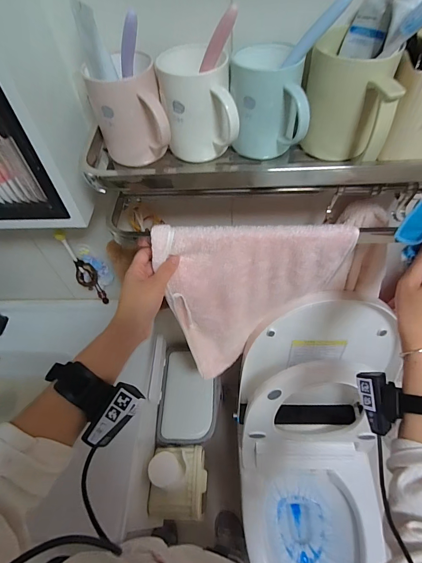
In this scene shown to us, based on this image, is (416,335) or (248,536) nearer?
(416,335)

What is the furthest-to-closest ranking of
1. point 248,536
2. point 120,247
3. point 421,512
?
point 248,536, point 120,247, point 421,512

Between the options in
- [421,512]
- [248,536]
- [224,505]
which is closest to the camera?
[421,512]

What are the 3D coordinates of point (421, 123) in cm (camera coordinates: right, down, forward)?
(21.6, -16.3, 32.4)

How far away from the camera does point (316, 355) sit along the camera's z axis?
75.2 cm

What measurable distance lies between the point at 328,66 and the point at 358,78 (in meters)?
0.033

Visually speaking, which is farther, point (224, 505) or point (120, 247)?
point (224, 505)

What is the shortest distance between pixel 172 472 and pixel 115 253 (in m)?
0.488

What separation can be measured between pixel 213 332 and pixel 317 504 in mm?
832

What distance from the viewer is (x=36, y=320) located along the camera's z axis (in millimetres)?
807

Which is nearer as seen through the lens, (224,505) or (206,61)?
(206,61)

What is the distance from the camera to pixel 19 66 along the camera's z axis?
0.323 metres

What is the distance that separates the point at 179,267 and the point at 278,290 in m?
0.179

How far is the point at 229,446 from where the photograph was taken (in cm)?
123.6

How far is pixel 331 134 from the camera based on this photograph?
363 mm

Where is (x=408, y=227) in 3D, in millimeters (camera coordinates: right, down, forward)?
(243, -67, 387)

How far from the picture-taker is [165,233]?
0.404 metres

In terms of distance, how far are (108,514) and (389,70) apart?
742 mm

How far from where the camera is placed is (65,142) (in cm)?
39.7

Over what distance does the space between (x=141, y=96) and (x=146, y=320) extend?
24.8 cm

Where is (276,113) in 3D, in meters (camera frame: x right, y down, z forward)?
(0.073, -0.186, 0.352)

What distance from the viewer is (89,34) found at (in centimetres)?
30.5

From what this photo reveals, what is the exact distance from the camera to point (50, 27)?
358 mm
